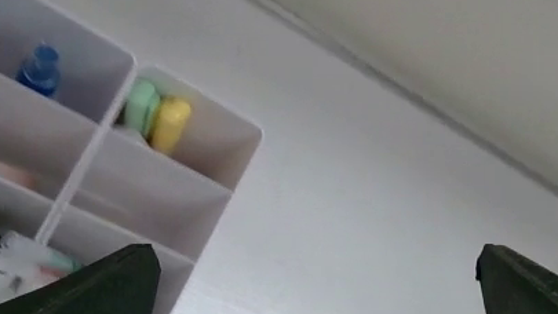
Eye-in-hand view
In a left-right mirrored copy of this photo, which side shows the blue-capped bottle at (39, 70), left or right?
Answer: right
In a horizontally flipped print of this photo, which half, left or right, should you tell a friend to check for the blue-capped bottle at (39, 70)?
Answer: right
